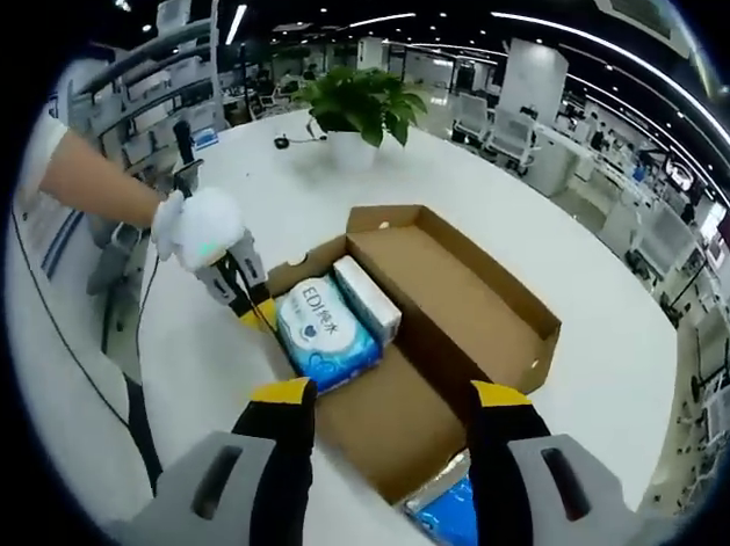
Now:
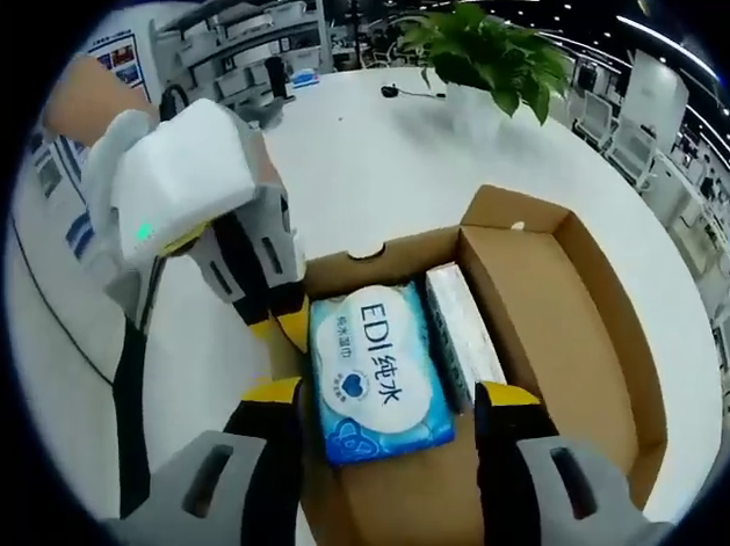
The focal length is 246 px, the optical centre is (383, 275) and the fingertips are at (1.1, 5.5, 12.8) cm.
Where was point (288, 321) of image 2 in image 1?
[264, 307]
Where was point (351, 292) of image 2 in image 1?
[294, 286]
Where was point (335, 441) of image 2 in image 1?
[311, 369]
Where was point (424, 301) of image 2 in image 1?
[336, 281]
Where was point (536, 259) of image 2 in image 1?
[401, 241]
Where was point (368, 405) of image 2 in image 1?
[321, 338]
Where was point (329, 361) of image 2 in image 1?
[292, 323]
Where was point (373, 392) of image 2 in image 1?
[322, 331]
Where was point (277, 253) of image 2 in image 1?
[254, 266]
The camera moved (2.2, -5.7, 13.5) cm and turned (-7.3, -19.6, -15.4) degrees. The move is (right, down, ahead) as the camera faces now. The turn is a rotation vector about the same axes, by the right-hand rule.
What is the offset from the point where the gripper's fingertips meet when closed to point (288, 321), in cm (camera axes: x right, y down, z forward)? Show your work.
In image 1: (264, 307)
Lens distortion: too large to triangulate
Depth ≈ 16.4 cm
Right of the camera ≈ -6.8 cm
Down from the camera ≈ 3.3 cm
From the fingertips = (right, down, depth) - fingertips = (-6.8, 3.3, 16.4) - (1.1, 5.5, 12.8) = (-7.9, -2.2, 3.6) cm
Between the fingers? no
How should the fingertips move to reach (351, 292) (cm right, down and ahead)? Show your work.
In image 1: (294, 286)
Lens distortion: small
Corrected for the turn = (294, 286) rotated by (7.3, 19.6, 15.4) degrees = (385, 243)
Parallax in y = 243 - 292 = -49 px
Pixels from centre = 243 - 275 = -32 px
Depth = (focal length · move down - pixels from centre · move ahead) / parallax = (246 · (-5.7) - (-32) · 13.5) / (-49) = (-1402.2 - (-432)) / (-49) = -970.2 / (-49) = 19.8 cm
Right of the camera = (x - centre x) · depth / focal length = (351 - 383) · 19.8 / 246 = -2.6 cm
Down from the camera = (y - centre y) · depth / focal length = (292 - 275) · 19.8 / 246 = 1.4 cm
From the fingertips = (right, down, depth) - fingertips = (-2.6, 1.4, 19.8) - (1.1, 5.5, 12.8) = (-3.7, -4.1, 7.0) cm
Between the fingers? no
